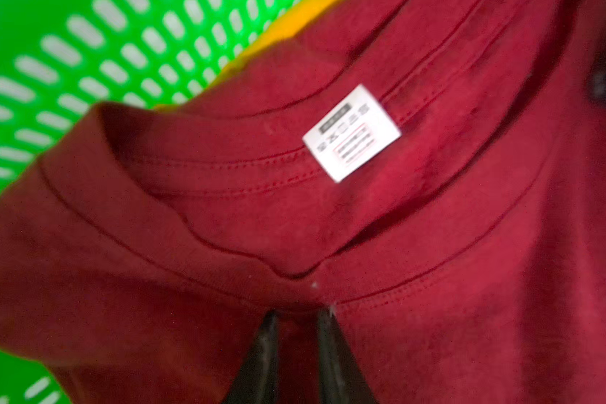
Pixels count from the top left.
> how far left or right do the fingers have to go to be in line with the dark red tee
Maybe 6.7 centimetres right.
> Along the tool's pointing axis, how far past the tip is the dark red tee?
1.0 centimetres ahead.
